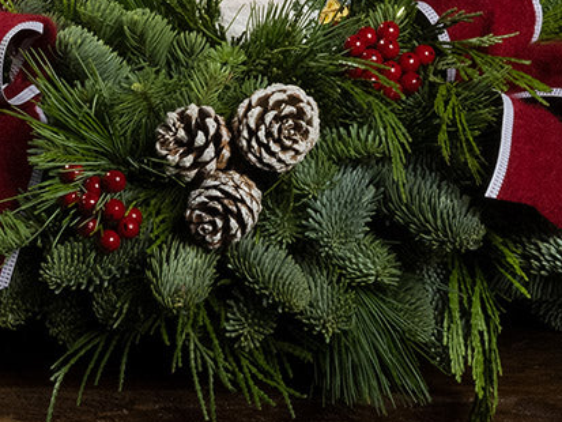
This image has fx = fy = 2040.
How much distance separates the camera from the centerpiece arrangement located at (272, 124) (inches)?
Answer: 41.6
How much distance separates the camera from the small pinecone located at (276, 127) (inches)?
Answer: 41.6
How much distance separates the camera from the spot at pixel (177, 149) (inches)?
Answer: 41.5
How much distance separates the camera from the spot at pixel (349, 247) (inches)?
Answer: 42.6
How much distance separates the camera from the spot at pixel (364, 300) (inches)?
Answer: 43.2
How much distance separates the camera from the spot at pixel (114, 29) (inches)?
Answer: 45.4
